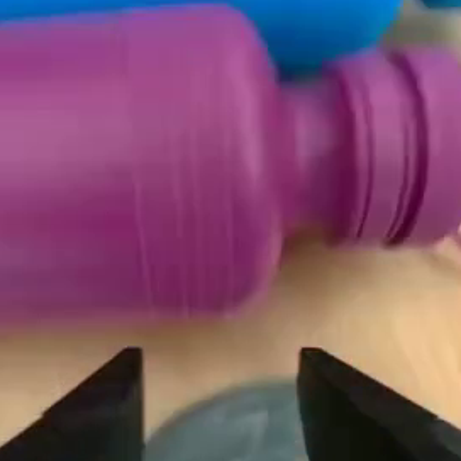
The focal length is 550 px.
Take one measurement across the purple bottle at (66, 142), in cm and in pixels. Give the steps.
Real size ≈ 7.0 cm
Edge pixels: (58, 19), (78, 317)
Size in pixels = sqrt((78 - 58)^2 + (317 - 19)^2) = 299 px
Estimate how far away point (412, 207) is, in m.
0.13
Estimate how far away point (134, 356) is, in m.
0.10
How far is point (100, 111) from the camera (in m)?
0.11
